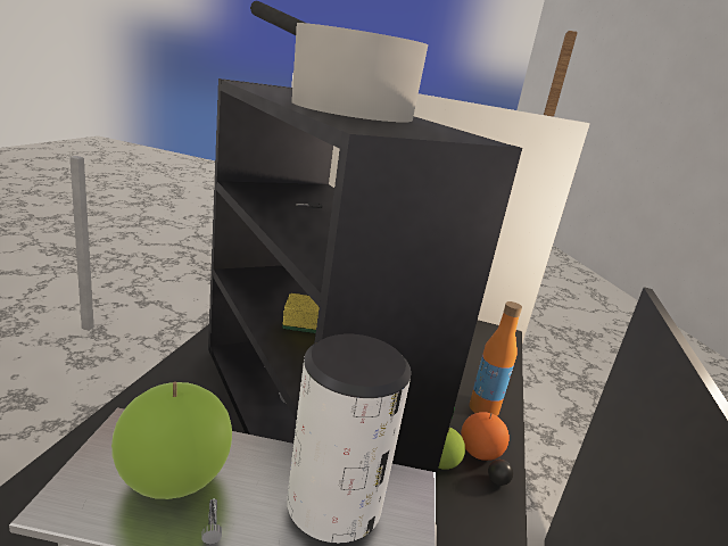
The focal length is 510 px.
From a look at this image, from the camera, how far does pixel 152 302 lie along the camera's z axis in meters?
2.623

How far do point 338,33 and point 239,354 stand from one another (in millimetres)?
670

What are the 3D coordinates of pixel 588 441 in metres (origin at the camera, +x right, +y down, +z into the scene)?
(0.614, 0.461, 1.402)

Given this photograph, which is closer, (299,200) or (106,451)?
(106,451)

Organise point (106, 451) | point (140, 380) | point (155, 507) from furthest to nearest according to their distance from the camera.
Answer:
point (140, 380)
point (106, 451)
point (155, 507)

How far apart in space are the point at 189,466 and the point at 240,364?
707 mm

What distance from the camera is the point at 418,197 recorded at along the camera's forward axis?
54.2 cm

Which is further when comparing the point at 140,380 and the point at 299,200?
the point at 140,380

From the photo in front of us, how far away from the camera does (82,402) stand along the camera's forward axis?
73.52 inches

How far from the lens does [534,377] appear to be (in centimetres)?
250.1

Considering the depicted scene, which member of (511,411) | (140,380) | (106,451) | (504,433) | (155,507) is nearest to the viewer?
(155,507)

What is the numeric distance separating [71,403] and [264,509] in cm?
182.8

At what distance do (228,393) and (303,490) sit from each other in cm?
66.4

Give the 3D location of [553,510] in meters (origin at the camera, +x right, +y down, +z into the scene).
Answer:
(0.637, 0.797, 1.725)

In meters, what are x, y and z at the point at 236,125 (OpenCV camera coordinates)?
(-0.224, -0.258, 0.898)

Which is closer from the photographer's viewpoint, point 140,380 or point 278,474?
point 278,474

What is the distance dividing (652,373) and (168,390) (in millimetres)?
1059

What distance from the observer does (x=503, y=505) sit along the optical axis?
0.796 m

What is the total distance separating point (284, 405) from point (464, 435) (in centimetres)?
31.7

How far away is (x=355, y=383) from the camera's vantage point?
0.287m

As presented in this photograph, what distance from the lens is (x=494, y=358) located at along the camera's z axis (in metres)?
0.953

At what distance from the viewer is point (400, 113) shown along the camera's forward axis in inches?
25.39

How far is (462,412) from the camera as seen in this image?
3.286 feet
